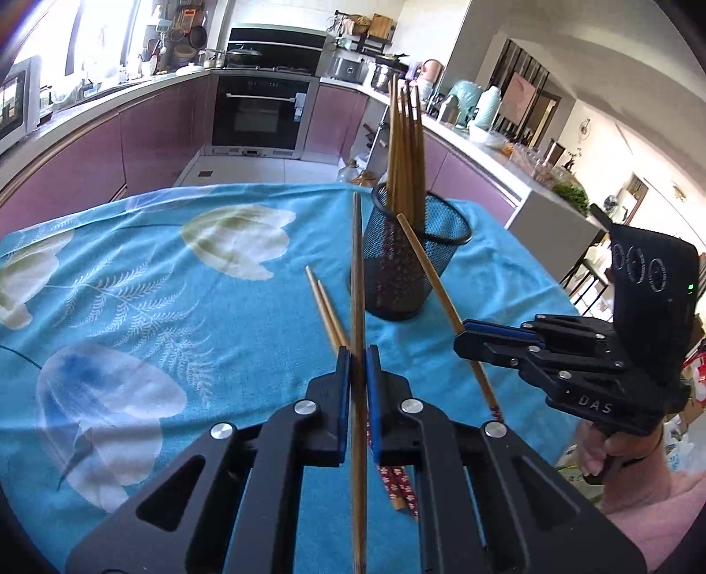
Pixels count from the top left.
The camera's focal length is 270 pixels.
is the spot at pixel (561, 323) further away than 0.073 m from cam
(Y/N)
Y.
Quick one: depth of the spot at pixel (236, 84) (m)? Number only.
1.577
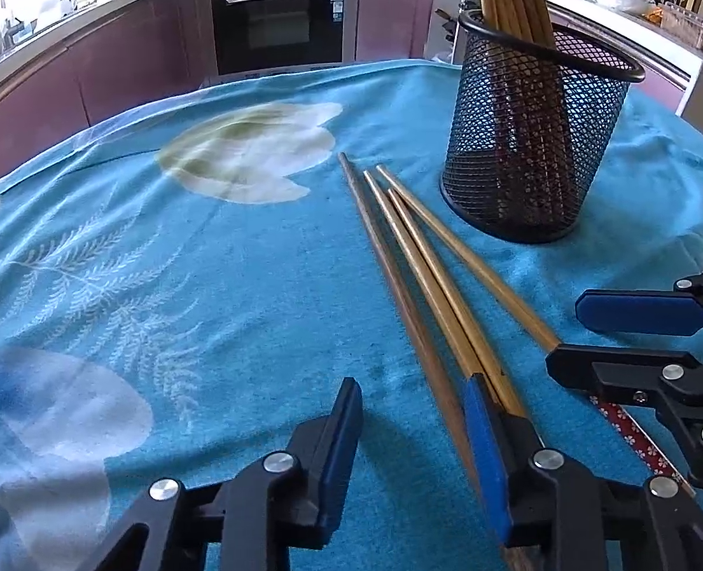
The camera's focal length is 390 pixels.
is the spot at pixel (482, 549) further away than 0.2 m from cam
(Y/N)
N.
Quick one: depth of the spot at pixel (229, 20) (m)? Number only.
1.803
